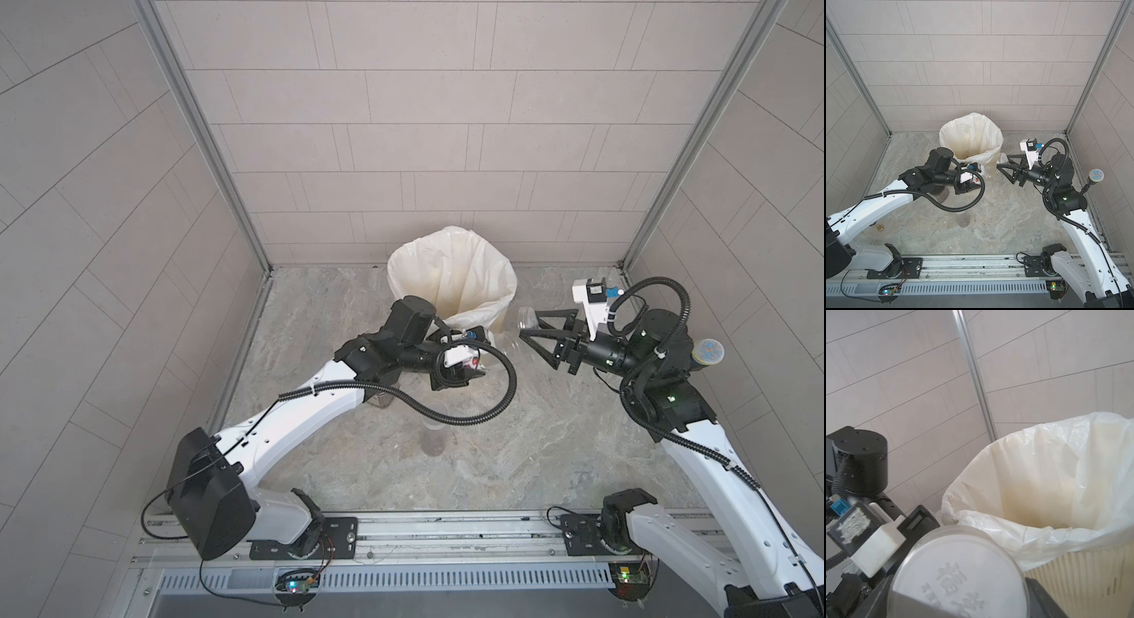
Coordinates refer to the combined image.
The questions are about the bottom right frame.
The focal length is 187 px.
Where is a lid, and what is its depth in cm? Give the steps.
Position in the image: (958, 580)
Edge pixels: (892, 581), (1024, 581)
Apparent size = 1024 - 892 = 132 px
Real size ≈ 5.8 cm
Depth = focal length · real size / apparent size = 187 · 5.8 / 132 = 8.2 cm
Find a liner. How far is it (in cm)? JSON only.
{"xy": [1075, 477], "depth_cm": 34.2}
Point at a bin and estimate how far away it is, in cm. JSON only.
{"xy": [1090, 592], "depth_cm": 20.2}
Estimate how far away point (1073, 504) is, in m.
0.37
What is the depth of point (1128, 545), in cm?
16.8
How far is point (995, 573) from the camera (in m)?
0.08
